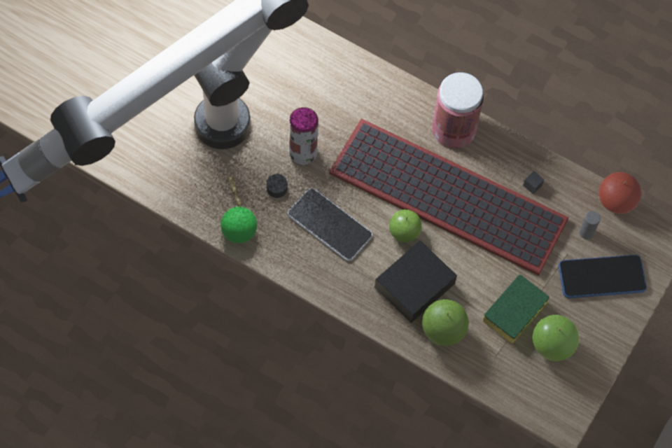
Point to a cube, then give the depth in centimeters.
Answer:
[533, 182], 276.9 centimeters

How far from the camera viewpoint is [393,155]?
109.99 inches

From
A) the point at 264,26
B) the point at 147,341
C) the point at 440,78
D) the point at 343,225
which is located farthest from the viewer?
the point at 440,78

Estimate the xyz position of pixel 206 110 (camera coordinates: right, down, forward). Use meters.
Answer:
(-0.239, -0.210, 2.745)

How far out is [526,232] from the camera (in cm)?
273.4

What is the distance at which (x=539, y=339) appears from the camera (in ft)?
8.535

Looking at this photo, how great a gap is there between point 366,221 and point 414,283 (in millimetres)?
169

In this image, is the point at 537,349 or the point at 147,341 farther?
the point at 147,341

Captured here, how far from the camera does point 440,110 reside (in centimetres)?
273.0

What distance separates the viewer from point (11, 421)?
3.526 m

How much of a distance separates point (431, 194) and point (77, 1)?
809 mm

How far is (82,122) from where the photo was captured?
8.181 ft

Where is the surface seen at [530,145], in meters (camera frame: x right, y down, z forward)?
(0.369, -0.150, 2.832)

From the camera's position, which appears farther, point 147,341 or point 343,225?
point 147,341

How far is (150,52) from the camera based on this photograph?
114.01 inches

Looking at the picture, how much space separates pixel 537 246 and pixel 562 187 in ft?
0.469

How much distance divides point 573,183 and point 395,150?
341 millimetres

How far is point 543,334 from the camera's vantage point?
2.596 metres
